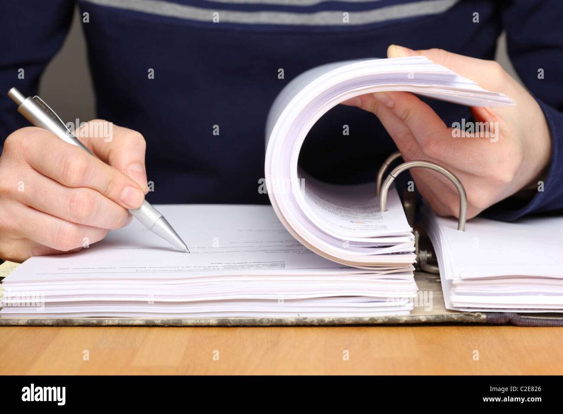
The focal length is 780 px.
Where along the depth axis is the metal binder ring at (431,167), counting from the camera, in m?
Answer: ~0.41 meters
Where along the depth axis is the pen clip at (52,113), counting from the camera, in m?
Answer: ~0.43 meters
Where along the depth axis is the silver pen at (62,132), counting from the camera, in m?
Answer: ~0.43 meters
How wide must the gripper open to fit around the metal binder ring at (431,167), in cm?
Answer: ~4 centimeters
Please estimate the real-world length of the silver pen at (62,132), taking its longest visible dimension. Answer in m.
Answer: ~0.13 meters
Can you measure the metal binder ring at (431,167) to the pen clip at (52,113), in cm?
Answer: ~21 centimeters
